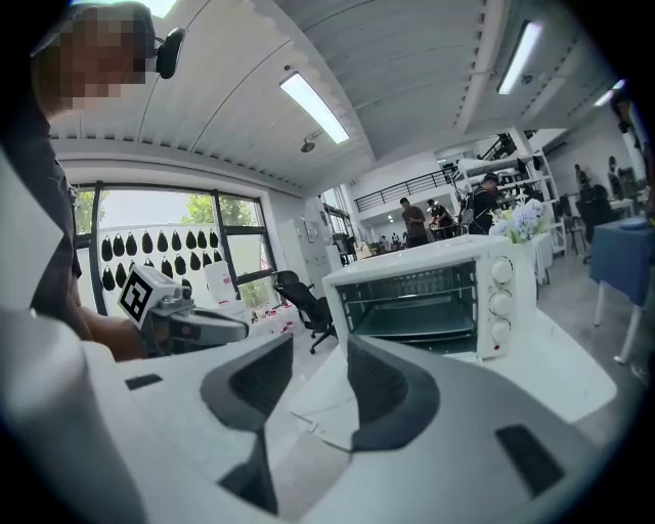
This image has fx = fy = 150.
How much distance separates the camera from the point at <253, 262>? Measured from the camera, the point at <253, 262> is 260.4 cm away.
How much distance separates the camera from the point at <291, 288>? Measured from the camera, the point at <291, 288> is 145.1 cm away.
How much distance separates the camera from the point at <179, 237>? Measured from the camera, the point at <179, 237> is 159.3 cm away.
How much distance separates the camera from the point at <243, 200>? Measured from the camera, the point at <243, 200> is 260.3 cm away.
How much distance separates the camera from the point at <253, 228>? Measured from the camera, the point at <253, 228> is 268.3 cm away.
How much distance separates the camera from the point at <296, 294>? Measured from the camera, the point at <296, 294> is 148.0 cm away.
